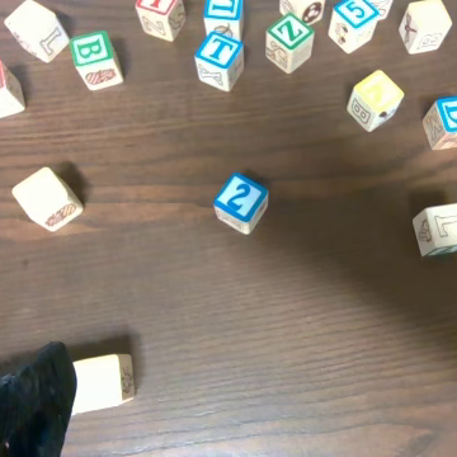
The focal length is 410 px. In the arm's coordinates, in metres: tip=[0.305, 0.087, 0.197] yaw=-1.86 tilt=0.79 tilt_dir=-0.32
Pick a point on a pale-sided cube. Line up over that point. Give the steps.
Pale-sided cube: at (442, 227)
Spot straight below the gripper: (269, 380)
Offset right in the picture: about 0.122 m
Offset up in the picture: about 0.101 m
Picture right, in the arm's axes = (cos(yaw), sin(yaw)) = (cos(-1.86), sin(-1.86)) = (-0.285, -0.958)
Picture up, in the arm's axes = (-sin(yaw), cos(yaw)) = (0.958, -0.285)
Move = offset right * picture right + offset up * picture up = 0.122 * (-0.285, -0.958) + 0.101 * (0.958, -0.285) = (0.062, -0.146) m
New position = tip + move = (0.305, 0.087) + (0.062, -0.146) = (0.367, -0.059) m
Distance to move = sqrt(0.062^2 + (-0.146)^2) = 0.159 m
Lined up to begin with (within 0.02 m)? 0.159 >= 0.02, so no
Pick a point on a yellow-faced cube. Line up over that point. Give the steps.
Yellow-faced cube: at (377, 95)
Spot straight below the gripper: (269, 380)
Offset right in the picture: about 0.083 m
Offset up in the picture: about 0.209 m
Picture right, in the arm's axes = (cos(yaw), sin(yaw)) = (cos(-1.86), sin(-1.86)) = (-0.285, -0.958)
Picture up, in the arm's axes = (-sin(yaw), cos(yaw)) = (0.958, -0.285)
Move = offset right * picture right + offset up * picture up = 0.083 * (-0.285, -0.958) + 0.209 * (0.958, -0.285) = (0.177, -0.139) m
New position = tip + move = (0.305, 0.087) + (0.177, -0.139) = (0.482, -0.052) m
Distance to move = sqrt(0.177^2 + (-0.139)^2) = 0.225 m
Lined up to begin with (within 0.02 m)? 0.225 >= 0.02, so no
